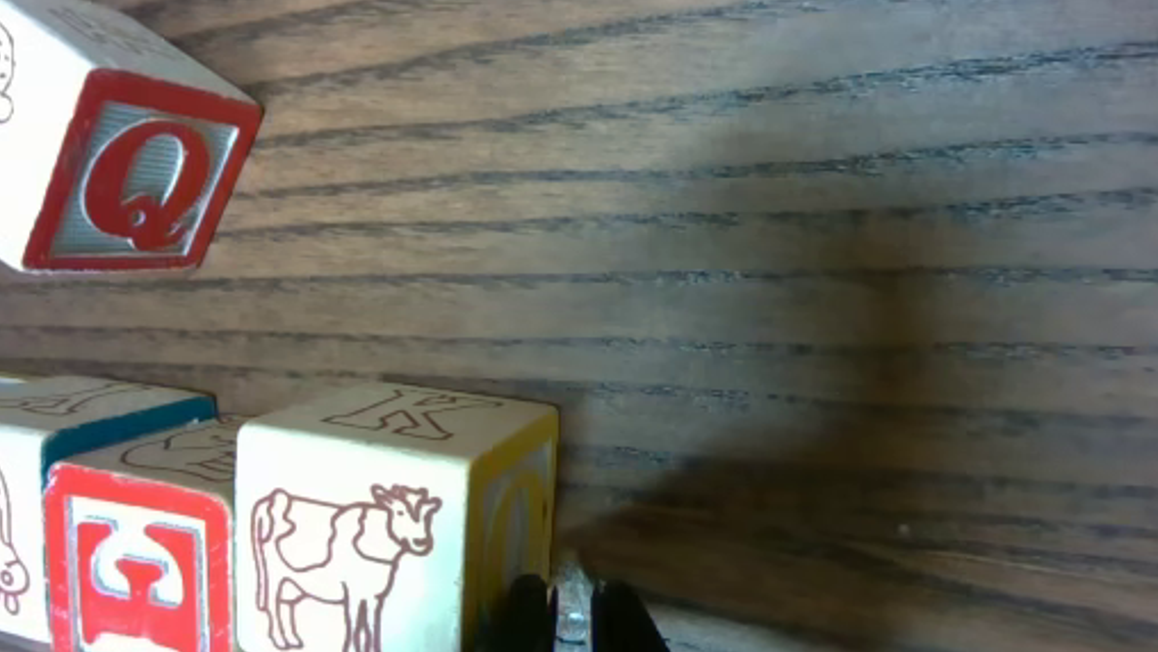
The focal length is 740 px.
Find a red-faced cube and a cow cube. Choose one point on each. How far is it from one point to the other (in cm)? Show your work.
Red-faced cube: at (62, 133), depth ≈ 8.8 cm
Cow cube: at (397, 477), depth ≈ 8.0 cm
Gap across the image ≈ 5.8 cm
Depth gap = 8.8 − 8.0 = 0.8 cm
Straight-line distance = √(gap across the image² + depth gap²) = √(5.8² + 0.8²) = 5.9 cm
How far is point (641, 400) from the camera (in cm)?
10.2
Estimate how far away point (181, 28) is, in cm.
11.7
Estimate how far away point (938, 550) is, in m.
0.093
